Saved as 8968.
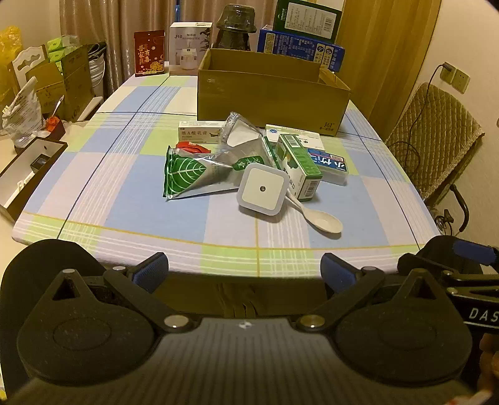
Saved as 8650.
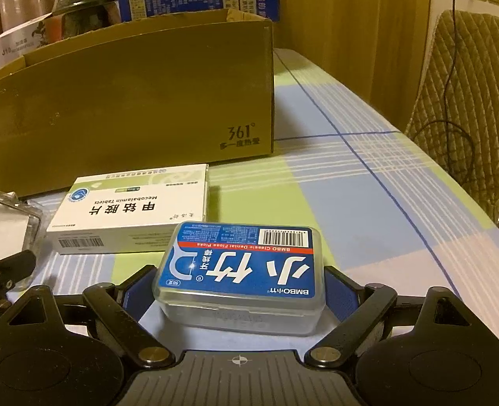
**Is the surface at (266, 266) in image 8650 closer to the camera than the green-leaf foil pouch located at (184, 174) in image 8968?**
Yes.

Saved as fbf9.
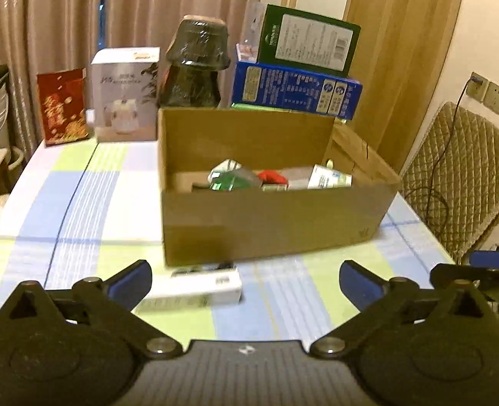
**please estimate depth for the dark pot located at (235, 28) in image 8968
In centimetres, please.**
55.3

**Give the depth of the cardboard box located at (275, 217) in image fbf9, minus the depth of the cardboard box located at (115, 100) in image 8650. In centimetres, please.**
13.5

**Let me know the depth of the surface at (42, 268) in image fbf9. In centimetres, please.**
30.5

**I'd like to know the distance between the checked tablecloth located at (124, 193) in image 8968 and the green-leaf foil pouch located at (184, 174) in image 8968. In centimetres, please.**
10.1

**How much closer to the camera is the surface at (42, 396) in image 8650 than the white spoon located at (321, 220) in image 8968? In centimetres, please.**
29.4

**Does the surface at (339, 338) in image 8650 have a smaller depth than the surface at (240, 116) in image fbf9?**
Yes.

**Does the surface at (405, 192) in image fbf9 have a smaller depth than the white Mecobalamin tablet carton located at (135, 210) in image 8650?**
No.

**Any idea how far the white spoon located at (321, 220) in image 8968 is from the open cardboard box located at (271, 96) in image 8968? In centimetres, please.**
27.2

